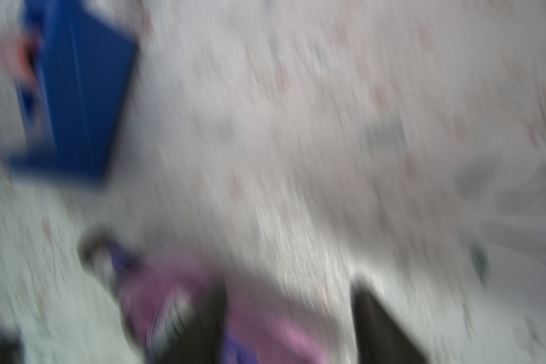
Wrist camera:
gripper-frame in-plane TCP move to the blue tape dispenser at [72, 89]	left 7.6 inches, up 2.4 inches
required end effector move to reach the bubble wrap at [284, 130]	left 0.2 inches, up 1.4 inches, forward 4.4 inches
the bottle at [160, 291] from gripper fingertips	4.0 inches
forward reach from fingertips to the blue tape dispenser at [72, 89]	5.5 inches
